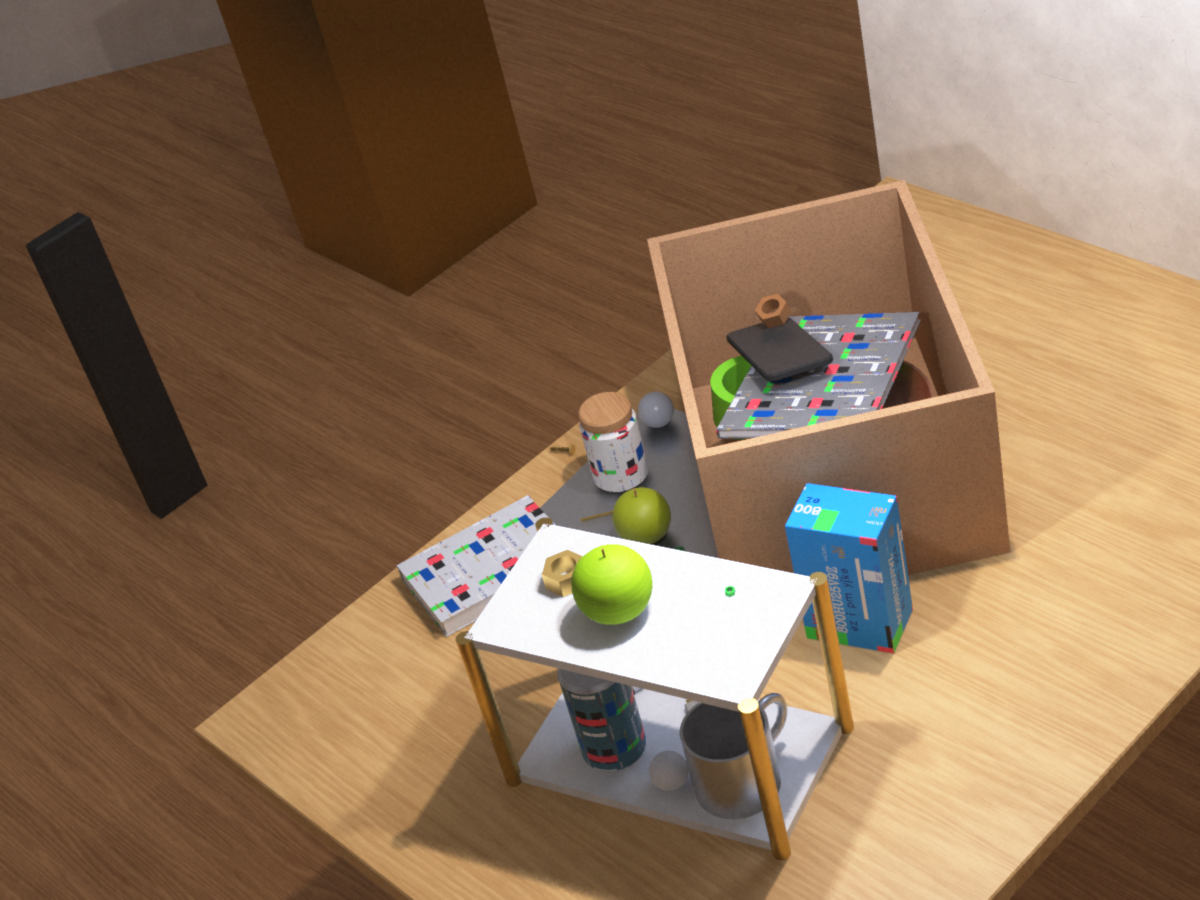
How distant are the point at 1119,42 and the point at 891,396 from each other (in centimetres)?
47.9

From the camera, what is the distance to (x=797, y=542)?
196.6 centimetres

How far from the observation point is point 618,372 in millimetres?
3569

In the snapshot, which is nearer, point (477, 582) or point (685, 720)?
point (685, 720)

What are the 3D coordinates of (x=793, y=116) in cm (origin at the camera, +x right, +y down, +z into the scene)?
(39.9, -68.7, 410.3)

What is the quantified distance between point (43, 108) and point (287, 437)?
64.63 inches

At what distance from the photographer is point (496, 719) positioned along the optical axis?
1926 millimetres

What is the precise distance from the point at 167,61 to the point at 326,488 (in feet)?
5.975

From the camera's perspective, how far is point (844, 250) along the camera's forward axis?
7.549ft

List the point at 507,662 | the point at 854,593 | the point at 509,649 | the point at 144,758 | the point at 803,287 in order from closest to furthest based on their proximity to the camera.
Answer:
1. the point at 509,649
2. the point at 854,593
3. the point at 507,662
4. the point at 803,287
5. the point at 144,758

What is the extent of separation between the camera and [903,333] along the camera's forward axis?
216.1 centimetres

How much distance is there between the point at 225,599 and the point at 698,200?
1268mm

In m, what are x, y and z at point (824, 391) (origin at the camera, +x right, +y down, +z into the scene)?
(0.236, -0.062, 2.093)

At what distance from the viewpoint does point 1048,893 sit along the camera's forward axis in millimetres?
2557

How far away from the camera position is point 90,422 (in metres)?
3.783

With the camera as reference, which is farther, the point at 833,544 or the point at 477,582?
the point at 477,582

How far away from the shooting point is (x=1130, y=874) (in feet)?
8.378

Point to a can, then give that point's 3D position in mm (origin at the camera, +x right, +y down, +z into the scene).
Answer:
(603, 720), at (3, 259, 1908)
